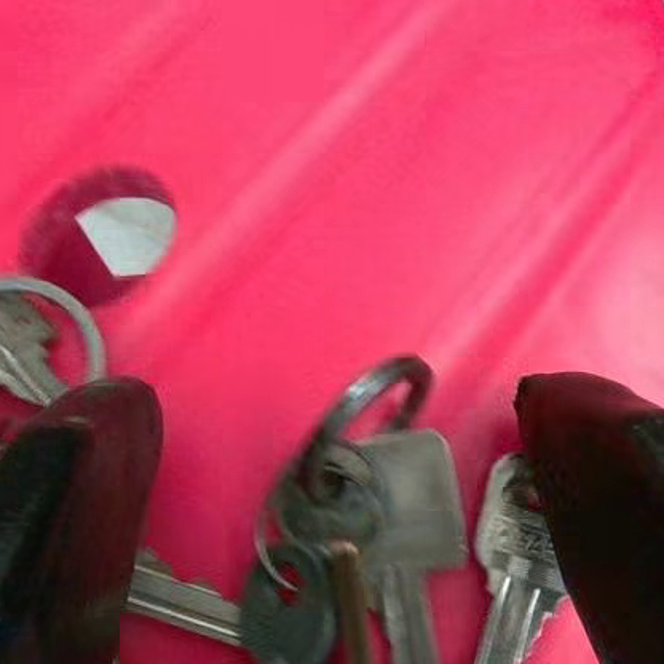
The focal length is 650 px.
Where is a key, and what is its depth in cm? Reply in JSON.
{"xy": [286, 631], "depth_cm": 9.2}
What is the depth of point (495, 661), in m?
0.097
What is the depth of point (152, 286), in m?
0.117
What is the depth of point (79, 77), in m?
0.128
